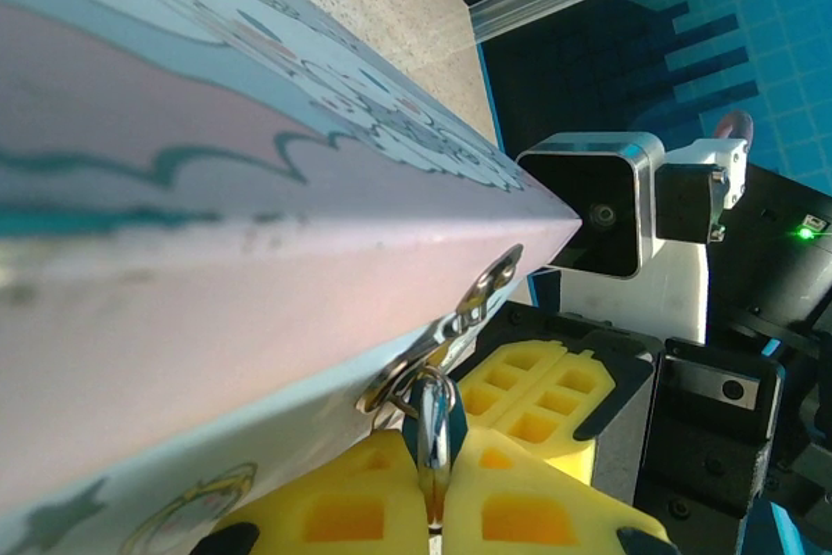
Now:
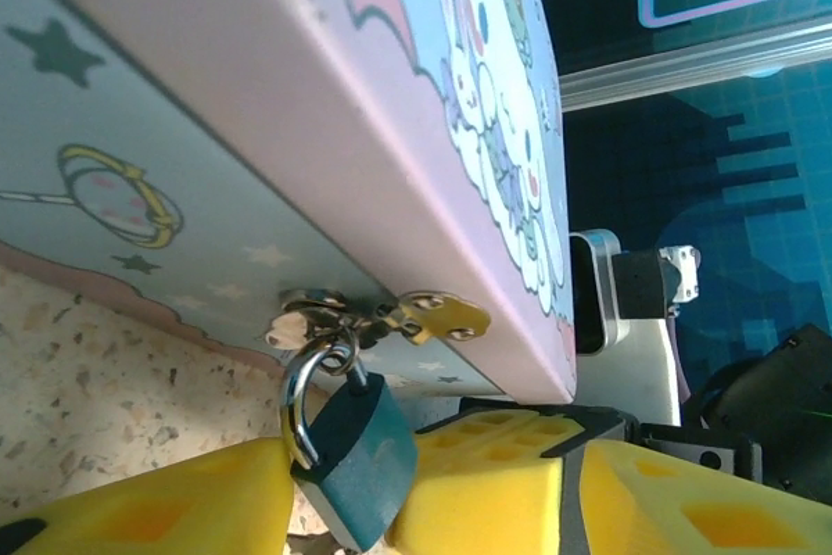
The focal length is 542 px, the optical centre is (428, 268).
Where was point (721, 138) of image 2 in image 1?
[667, 32]
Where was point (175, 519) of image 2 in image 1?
on the gripper
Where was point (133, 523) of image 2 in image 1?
on the gripper
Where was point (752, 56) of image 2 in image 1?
out of view
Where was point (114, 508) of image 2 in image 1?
on the gripper
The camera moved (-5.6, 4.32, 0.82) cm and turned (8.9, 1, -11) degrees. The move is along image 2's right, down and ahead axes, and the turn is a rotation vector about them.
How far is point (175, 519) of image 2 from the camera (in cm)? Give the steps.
Match in image 1: it moves with the camera, so can't triangulate
Estimated depth ~ 6.8 cm
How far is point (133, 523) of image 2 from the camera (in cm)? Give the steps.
Match in image 1: it moves with the camera, so can't triangulate
Estimated depth ~ 7.0 cm
